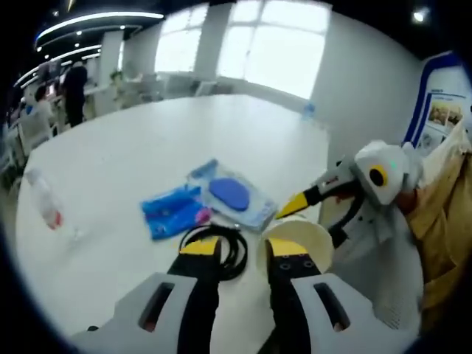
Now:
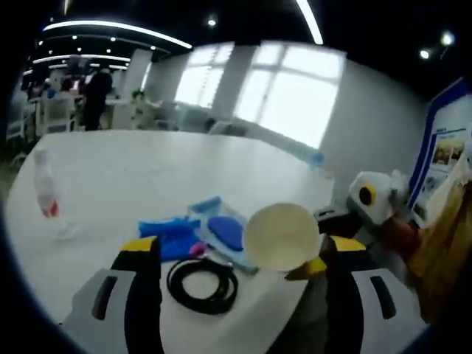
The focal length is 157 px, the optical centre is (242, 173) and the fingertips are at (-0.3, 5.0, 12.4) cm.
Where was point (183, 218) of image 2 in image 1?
[183, 188]
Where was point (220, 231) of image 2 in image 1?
[221, 194]
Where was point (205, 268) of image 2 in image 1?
[213, 233]
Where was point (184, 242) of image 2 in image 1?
[188, 211]
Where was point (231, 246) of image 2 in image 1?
[235, 207]
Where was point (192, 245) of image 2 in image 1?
[197, 213]
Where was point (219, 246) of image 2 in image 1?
[223, 209]
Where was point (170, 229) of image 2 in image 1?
[173, 202]
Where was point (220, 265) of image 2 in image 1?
[228, 229]
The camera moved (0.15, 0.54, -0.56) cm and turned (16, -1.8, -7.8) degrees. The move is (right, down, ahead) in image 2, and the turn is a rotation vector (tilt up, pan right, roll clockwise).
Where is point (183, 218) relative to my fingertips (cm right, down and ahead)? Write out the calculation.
Same point in image 1: (183, 188)
Lens distortion: small
Corrected for the turn = (183, 188) rotated by (-16, 1.8, 7.8) degrees = (181, 226)
Disparity in y = 226 − 218 = 8 px, too small to triangulate
Estimated depth ≈ 32.6 cm
Right of the camera ≈ -13.3 cm
Down from the camera ≈ 10.3 cm
Offset = (right, down, depth) − fingertips = (-13.3, 10.3, 32.6) − (-0.3, 5.0, 12.4) = (-13.0, 5.3, 20.2) cm
Would closing now pinch that exact spot? no
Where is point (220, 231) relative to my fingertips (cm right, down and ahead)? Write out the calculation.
Same point in image 1: (221, 194)
Lens distortion: small
Corrected for the turn = (221, 194) rotated by (-16, 1.8, 7.8) degrees = (219, 238)
Disparity in y = 238 − 231 = 7 px, too small to triangulate
Estimated depth ≈ 33.3 cm
Right of the camera ≈ -5.0 cm
Down from the camera ≈ 13.0 cm
Offset = (right, down, depth) − fingertips = (-5.0, 13.0, 33.3) − (-0.3, 5.0, 12.4) = (-4.7, 8.0, 20.9) cm
Would closing now pinch that exact spot? no
